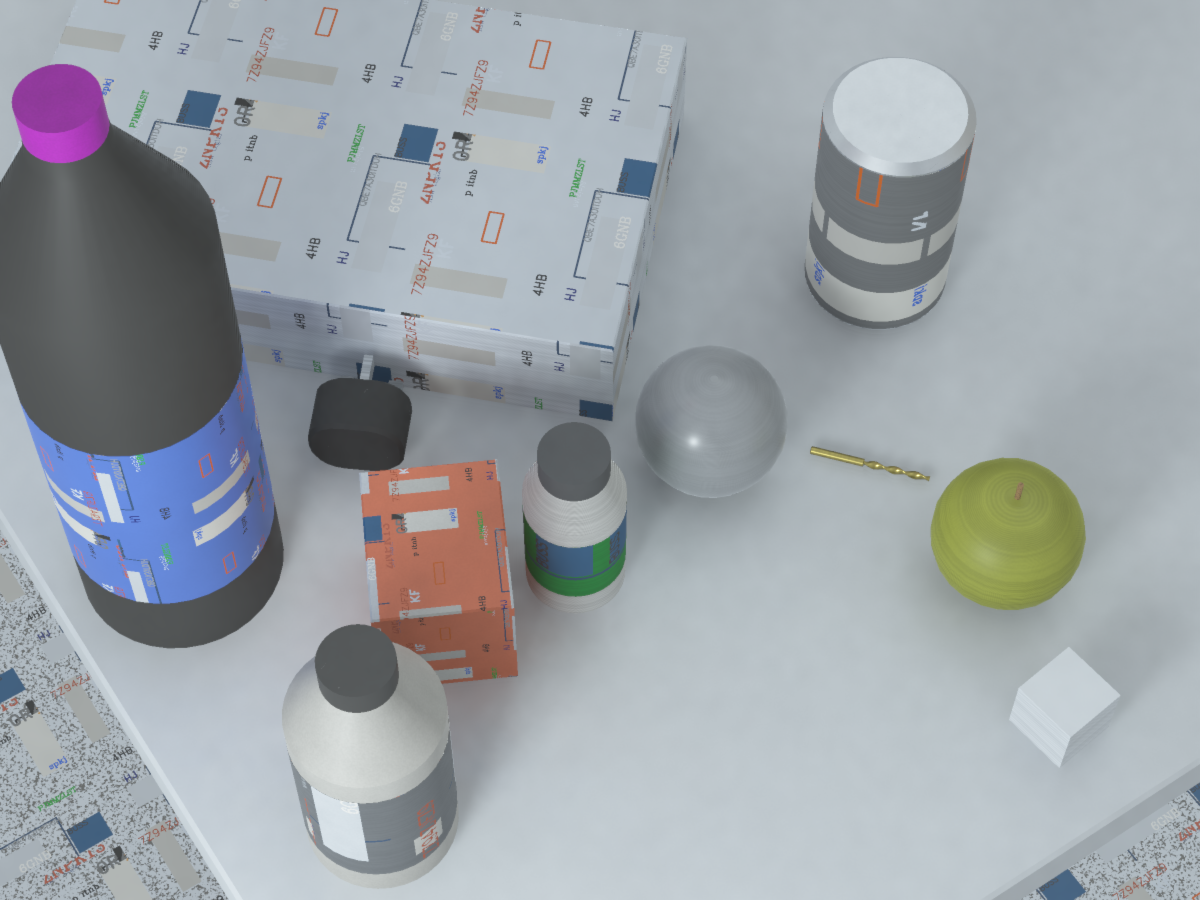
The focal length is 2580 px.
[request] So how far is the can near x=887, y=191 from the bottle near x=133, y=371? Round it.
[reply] ~35 cm.
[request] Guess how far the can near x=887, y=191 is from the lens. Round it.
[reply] ~110 cm.
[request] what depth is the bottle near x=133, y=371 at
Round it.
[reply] ~93 cm.
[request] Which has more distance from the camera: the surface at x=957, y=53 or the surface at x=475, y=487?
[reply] The surface at x=957, y=53.
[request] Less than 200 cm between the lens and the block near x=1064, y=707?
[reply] Yes.
